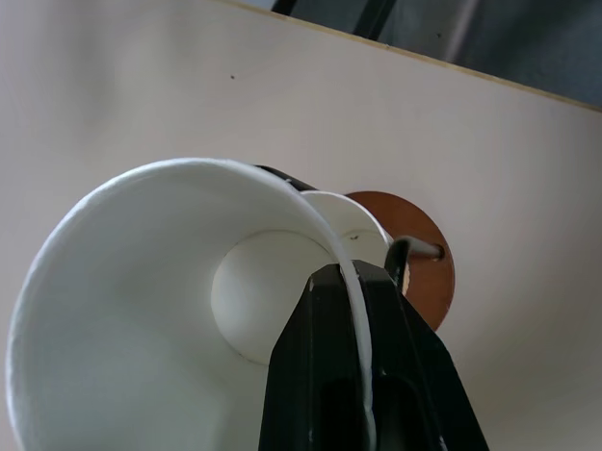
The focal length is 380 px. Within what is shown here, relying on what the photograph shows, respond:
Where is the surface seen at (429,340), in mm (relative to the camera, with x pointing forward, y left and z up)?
(64, -22, -20)

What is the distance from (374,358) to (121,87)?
1.123ft

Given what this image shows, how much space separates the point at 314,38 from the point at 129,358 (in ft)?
0.783

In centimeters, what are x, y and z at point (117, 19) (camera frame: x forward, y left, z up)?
(33.0, 16.1, 18.2)

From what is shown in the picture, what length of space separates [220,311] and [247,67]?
0.672 feet

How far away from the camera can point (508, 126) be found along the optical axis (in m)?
0.219

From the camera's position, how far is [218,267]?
14.2cm

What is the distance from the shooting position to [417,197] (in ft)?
0.762

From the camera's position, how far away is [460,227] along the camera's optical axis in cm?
22.2

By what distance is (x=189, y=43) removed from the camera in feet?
0.988

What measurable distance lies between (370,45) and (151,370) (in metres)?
0.233

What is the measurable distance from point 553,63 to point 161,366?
3.374 ft

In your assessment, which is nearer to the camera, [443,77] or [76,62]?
[443,77]

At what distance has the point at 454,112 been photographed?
9.05 inches

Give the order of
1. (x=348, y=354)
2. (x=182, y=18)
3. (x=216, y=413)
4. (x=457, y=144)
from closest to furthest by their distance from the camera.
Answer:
1. (x=348, y=354)
2. (x=216, y=413)
3. (x=457, y=144)
4. (x=182, y=18)

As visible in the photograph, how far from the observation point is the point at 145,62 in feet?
1.034

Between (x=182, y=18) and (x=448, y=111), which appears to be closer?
(x=448, y=111)

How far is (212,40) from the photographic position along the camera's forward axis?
11.57 inches

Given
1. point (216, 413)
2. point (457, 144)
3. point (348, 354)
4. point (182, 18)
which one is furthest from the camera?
point (182, 18)

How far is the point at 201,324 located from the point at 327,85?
0.616 feet

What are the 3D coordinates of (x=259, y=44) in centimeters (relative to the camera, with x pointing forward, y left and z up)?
(27.9, 3.1, 13.4)

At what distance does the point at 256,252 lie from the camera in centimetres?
13.8

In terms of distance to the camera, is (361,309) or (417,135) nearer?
(361,309)
